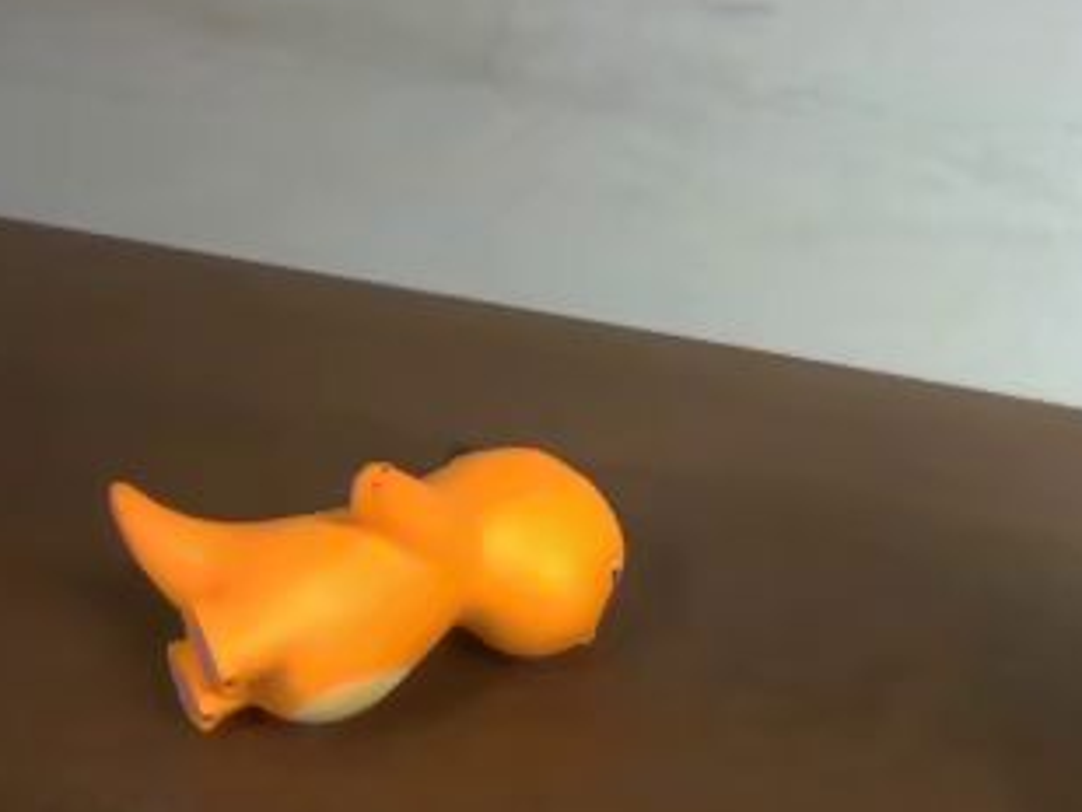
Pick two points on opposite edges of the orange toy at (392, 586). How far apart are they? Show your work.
Actual span ~ 13.0 cm
Edge pixels: (175, 606), (621, 565)
Span in the image = sqrt((621 - 175)**2 + (606 - 565)**2) = 448 px
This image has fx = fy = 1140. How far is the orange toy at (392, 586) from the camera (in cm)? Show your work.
Distance = focal length * actual span / span in the image = 1140 * 13.0 / 448 = 33.1 cm
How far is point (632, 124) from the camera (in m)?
0.575
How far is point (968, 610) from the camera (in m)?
0.443
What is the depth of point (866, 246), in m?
0.597
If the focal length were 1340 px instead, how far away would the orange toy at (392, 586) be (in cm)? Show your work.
Distance = focal length * actual span / span in the image = 1340 * 13.0 / 448 = 38.9 cm
